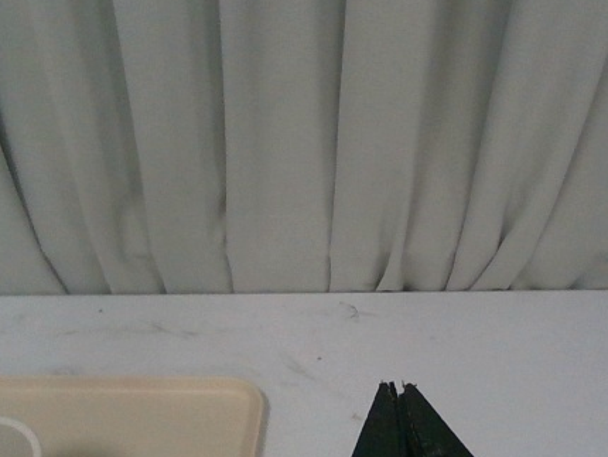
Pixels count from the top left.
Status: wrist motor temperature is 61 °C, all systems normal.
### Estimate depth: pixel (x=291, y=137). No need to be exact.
497mm

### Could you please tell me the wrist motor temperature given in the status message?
The wrist motor temperature is 61 °C.

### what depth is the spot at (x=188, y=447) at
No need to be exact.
417mm

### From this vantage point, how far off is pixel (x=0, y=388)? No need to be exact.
487mm

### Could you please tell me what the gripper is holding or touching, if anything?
The gripper does not appear to be holding or touching anything.

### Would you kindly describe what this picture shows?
The picture shows a beige tray with rounded corners, partly in view on a pale marbled surface, with dark pointed gripper tips at the bottom edge and a pale grey curtain behind.

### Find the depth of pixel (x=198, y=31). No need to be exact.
450mm

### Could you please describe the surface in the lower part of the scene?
It is a flat, whitish surface with faint grey marble-like markings.

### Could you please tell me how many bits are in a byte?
There are eight bits in a byte.

